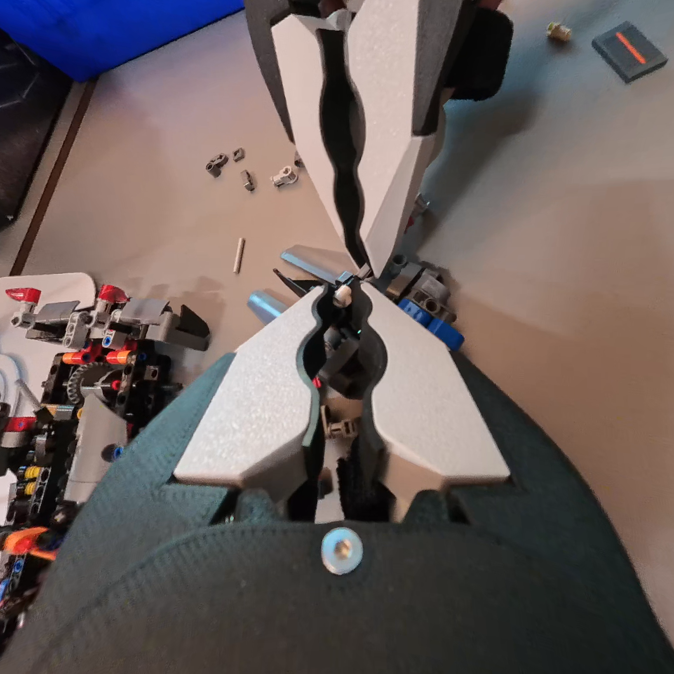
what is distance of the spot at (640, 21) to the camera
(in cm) It's roughly 15.1cm from the lens.
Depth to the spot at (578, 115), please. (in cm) I'd say 15.3cm.
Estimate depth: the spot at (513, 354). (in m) 0.141m from the camera.
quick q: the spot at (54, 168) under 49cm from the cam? yes
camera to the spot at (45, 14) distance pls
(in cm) Estimated at 29.4cm.
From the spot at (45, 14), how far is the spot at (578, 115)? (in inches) Best guess: 17.8in.
